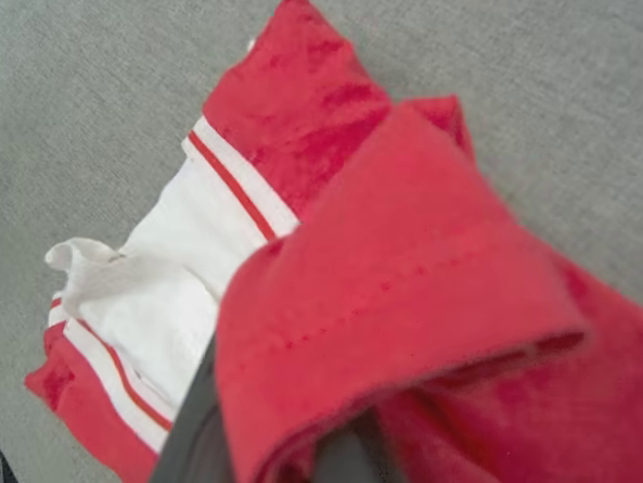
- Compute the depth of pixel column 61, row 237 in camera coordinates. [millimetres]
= 233
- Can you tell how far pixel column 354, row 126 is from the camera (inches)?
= 6.6
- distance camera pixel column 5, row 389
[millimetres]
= 228
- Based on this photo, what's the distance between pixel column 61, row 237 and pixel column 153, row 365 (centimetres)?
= 9.5
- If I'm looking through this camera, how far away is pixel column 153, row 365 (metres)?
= 0.176
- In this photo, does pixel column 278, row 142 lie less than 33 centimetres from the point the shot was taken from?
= yes
